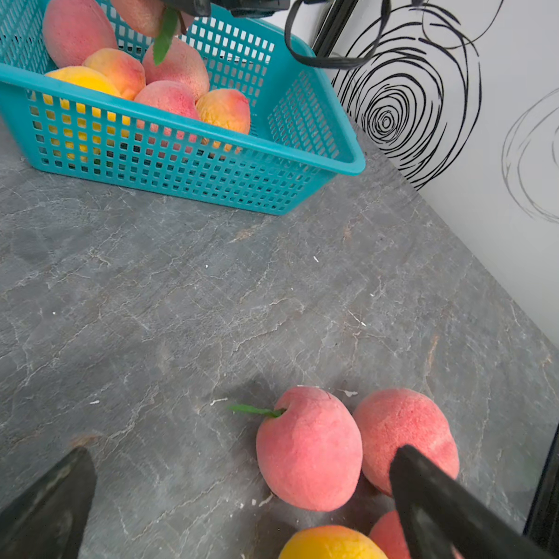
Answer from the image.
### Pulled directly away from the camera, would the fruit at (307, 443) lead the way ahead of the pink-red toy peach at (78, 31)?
no

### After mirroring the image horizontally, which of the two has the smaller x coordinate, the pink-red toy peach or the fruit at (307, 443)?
the fruit

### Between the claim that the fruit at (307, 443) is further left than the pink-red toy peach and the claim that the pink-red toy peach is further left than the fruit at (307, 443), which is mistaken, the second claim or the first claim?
the first claim

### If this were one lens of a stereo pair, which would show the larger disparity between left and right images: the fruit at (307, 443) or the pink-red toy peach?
the fruit

